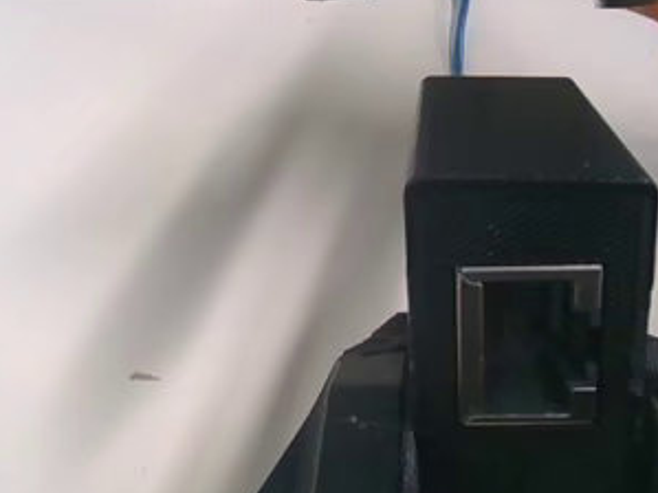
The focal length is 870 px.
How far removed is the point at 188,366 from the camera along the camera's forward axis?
0.206 meters

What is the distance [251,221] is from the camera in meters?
0.258

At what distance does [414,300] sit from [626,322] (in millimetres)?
17

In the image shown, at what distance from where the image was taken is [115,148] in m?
0.268

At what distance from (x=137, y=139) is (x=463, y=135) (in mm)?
207

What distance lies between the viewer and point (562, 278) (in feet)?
0.225

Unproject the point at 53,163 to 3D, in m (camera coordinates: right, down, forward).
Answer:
(-0.076, -0.023, 0.254)

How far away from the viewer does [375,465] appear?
0.067m

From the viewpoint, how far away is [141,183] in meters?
0.257

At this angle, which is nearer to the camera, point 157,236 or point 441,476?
point 441,476

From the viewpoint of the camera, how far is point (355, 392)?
7.6 centimetres

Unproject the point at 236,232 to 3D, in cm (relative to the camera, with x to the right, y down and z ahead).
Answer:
(-2.5, -0.4, 25.1)

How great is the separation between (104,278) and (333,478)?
167mm

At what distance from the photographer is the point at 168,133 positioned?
28.3 cm

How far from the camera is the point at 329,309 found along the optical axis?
23.5 centimetres

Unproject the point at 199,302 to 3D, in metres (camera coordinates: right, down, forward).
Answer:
(-0.032, 0.014, 0.225)

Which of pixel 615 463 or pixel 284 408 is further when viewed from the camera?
pixel 284 408

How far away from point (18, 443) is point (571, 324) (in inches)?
5.46

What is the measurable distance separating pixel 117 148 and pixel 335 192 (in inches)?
2.64

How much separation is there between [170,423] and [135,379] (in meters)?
0.014

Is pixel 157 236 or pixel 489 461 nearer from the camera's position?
pixel 489 461
